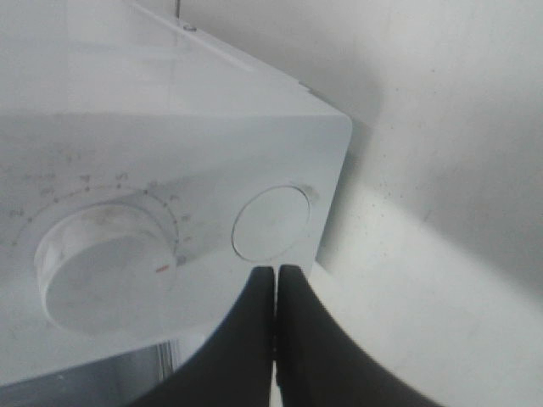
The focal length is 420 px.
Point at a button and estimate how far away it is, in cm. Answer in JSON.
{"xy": [270, 222], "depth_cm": 16.4}
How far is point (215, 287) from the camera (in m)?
0.166
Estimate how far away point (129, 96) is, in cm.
12.9
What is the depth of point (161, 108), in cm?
12.6
